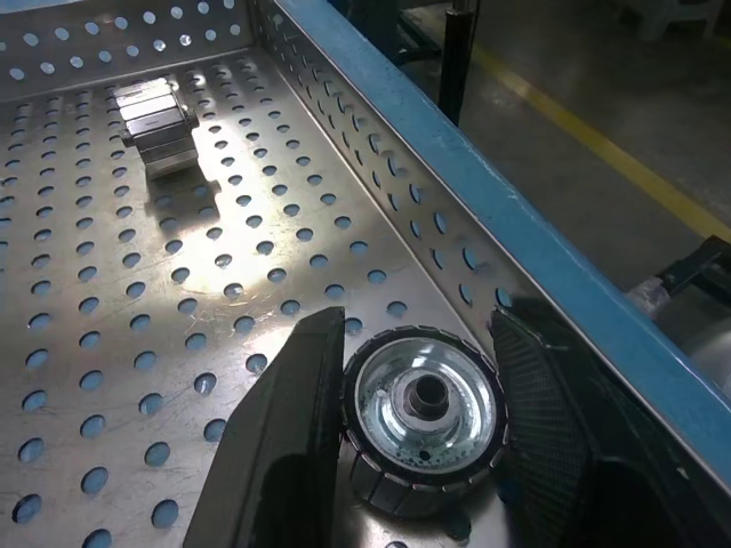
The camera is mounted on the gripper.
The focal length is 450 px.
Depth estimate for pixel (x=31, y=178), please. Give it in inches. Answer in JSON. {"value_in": 8}
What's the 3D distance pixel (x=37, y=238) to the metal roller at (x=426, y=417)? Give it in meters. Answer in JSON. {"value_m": 0.18}
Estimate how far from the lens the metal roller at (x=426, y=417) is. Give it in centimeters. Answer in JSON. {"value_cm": 10}
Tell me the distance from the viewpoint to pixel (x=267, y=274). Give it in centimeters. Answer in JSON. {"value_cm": 16}
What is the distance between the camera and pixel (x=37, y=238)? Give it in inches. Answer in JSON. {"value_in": 7}
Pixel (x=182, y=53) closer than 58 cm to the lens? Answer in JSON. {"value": true}
